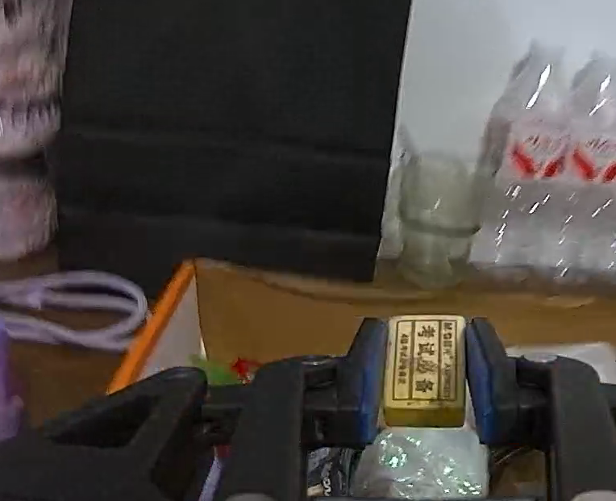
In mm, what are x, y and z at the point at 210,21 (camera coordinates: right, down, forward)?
(-72, -156, 397)

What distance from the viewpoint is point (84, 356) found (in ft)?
1.24

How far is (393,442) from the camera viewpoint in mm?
259

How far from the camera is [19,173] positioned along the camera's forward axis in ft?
1.51

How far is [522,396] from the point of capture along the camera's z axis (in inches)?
3.85

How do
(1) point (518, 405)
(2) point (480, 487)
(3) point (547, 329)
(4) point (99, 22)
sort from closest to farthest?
(1) point (518, 405) → (2) point (480, 487) → (3) point (547, 329) → (4) point (99, 22)

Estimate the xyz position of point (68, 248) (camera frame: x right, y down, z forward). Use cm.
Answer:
(-18.7, 0.2, 44.3)

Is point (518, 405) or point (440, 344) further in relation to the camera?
point (440, 344)

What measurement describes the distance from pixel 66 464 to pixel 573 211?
528 millimetres

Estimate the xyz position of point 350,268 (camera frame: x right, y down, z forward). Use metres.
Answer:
(0.032, 0.014, 0.461)

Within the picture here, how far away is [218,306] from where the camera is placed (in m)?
0.36

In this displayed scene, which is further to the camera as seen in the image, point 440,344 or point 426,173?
point 426,173

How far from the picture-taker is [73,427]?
0.09m

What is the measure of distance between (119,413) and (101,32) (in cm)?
37.0

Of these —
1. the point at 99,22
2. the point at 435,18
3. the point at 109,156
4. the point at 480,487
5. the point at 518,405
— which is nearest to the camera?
the point at 518,405

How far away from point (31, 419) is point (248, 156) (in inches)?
9.23

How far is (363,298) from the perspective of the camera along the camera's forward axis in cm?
35.2

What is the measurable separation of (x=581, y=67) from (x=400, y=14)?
0.23 m

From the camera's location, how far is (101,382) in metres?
0.36

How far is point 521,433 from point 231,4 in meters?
0.37

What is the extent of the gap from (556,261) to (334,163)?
0.27m

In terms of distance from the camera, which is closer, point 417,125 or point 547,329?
point 547,329

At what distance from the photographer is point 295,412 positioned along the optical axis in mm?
87
